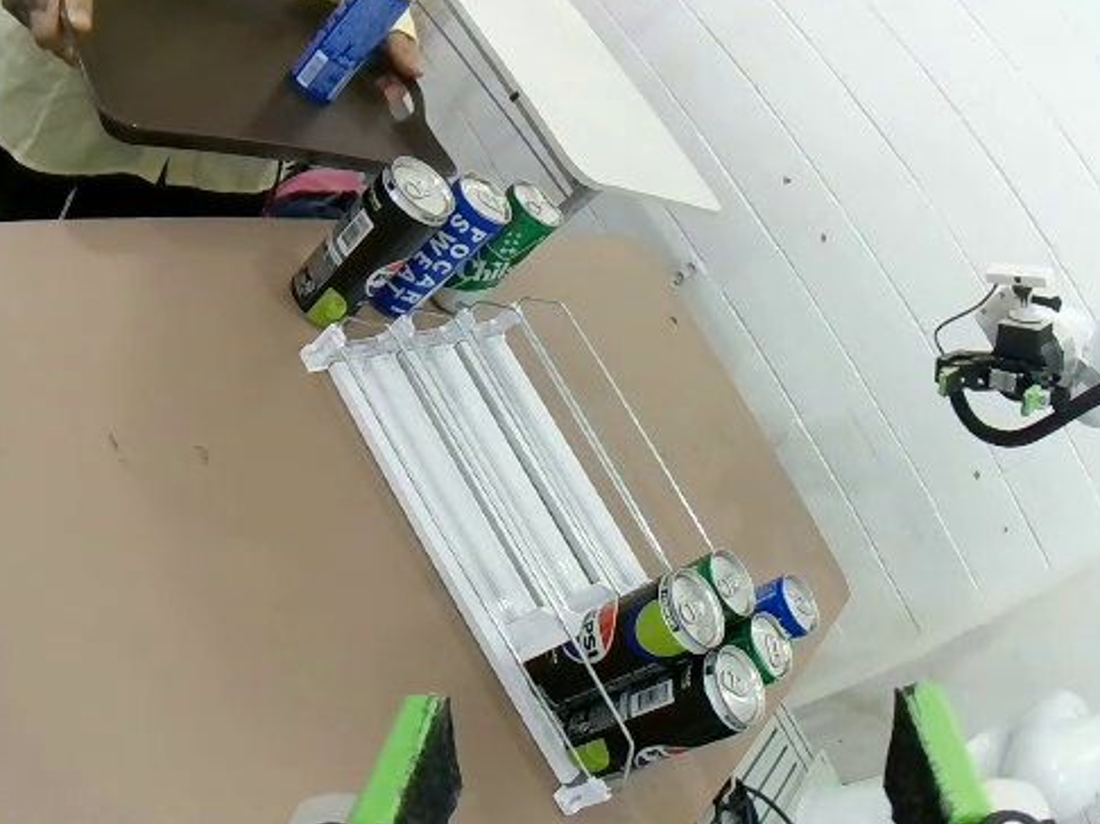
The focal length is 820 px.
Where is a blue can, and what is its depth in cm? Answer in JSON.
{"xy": [485, 207], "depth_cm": 59.2}
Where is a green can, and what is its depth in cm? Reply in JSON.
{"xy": [535, 222], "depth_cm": 64.9}
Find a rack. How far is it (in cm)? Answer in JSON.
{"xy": [519, 533], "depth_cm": 63.3}
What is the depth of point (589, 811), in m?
0.554
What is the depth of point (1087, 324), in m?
0.806
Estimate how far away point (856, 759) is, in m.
2.075
